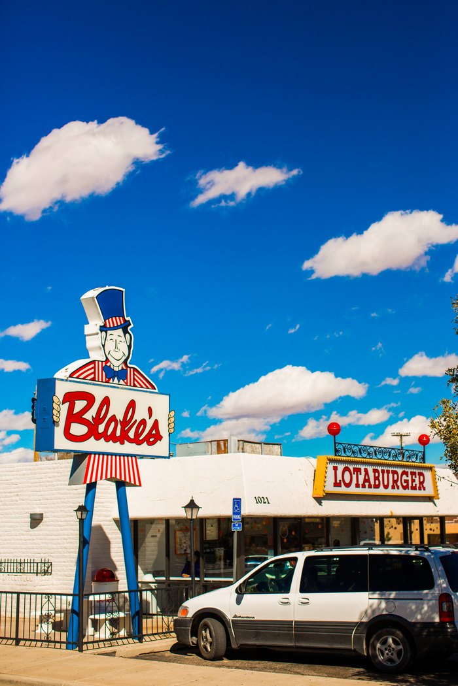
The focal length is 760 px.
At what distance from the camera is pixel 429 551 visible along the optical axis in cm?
1175

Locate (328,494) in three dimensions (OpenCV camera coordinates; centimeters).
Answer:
(277, 423, 2136)

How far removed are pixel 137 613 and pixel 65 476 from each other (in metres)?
5.76

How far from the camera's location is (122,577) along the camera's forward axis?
2095cm

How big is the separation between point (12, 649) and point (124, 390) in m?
5.86

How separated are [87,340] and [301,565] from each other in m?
7.54

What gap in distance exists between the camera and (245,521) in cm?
1966

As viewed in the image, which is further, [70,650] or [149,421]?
[149,421]

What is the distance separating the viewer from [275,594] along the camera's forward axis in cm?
1278

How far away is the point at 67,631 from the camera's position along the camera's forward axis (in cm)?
1673

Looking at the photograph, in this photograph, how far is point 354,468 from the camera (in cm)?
2245

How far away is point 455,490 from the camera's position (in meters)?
27.2

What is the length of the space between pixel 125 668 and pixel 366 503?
1179 centimetres

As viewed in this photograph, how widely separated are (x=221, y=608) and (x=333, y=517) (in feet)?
33.5

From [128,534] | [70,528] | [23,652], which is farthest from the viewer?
[70,528]

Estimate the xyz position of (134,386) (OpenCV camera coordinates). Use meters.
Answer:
(-2.24, 1.03, 18.09)

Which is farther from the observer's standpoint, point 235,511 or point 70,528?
point 70,528

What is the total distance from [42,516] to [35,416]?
6.27 meters

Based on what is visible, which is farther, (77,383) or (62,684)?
(77,383)

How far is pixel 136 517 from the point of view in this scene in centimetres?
2077

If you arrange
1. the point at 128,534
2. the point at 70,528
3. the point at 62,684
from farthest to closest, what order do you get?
1. the point at 70,528
2. the point at 128,534
3. the point at 62,684

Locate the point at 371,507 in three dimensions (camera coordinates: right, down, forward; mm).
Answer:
(4299, 4971, 23094)

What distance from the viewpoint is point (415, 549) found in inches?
470
